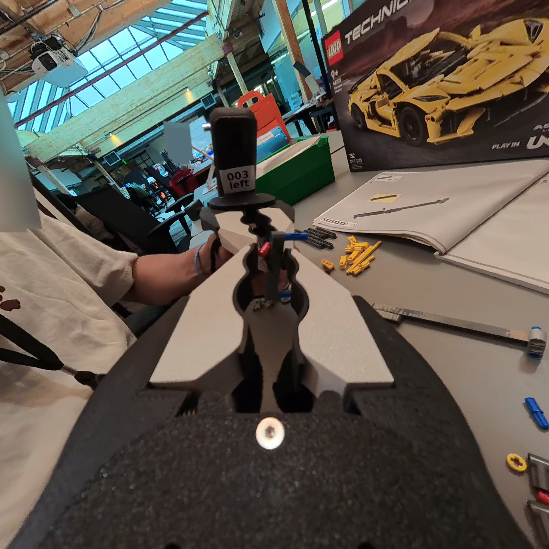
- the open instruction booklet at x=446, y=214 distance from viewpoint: 0.285m
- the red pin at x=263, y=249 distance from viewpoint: 0.148m
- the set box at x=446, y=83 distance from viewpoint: 0.338m
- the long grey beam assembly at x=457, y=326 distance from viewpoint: 0.190m
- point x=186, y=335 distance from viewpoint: 0.077m
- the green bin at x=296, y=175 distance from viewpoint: 0.551m
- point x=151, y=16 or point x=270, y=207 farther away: point x=151, y=16
